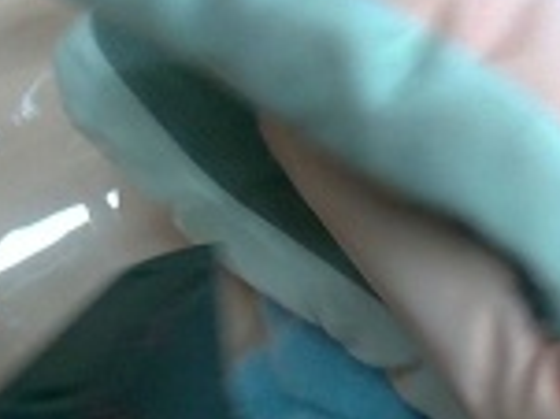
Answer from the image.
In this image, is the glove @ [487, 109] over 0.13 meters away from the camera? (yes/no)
no
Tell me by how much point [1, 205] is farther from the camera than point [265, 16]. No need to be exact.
0.11 meters
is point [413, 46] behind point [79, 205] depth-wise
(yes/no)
no
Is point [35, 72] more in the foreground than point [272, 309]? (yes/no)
no
